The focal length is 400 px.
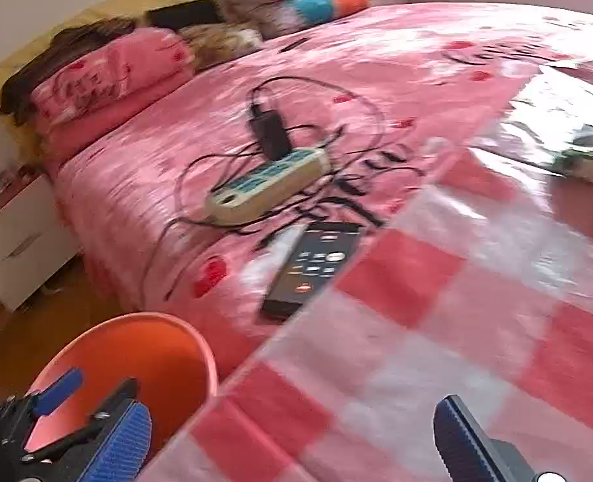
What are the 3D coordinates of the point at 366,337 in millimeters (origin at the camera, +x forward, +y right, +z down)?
(192, 35, 47)

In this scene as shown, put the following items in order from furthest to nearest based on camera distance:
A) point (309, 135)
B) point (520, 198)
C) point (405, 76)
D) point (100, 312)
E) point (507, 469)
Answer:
point (100, 312), point (405, 76), point (309, 135), point (520, 198), point (507, 469)

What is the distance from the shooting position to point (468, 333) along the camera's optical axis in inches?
6.86

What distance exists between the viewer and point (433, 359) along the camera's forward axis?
0.171 metres

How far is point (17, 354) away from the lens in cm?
130.5

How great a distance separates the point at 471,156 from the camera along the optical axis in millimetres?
278

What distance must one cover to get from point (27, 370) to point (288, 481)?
4.962 feet

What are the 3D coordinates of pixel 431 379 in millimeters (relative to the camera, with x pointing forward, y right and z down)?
(163, 60, 60)

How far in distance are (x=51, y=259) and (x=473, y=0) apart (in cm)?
291.0

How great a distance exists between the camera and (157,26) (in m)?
1.751

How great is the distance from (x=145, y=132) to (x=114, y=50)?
1.747 ft

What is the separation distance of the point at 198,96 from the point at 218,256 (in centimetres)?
99.4

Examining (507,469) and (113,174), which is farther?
(113,174)

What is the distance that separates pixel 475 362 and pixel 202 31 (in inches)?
74.74

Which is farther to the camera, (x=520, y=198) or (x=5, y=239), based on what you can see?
(x=5, y=239)

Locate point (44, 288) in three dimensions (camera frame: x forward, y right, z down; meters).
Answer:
(1.593, -1.176, 0.183)

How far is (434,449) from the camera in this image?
0.138 m

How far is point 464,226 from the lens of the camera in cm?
22.8

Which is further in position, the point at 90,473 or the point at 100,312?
the point at 100,312

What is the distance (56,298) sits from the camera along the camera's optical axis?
149.2cm

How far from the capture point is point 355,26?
1424mm

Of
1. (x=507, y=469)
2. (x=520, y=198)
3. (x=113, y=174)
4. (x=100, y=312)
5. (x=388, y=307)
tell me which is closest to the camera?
(x=507, y=469)

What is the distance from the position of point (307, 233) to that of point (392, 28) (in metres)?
1.102
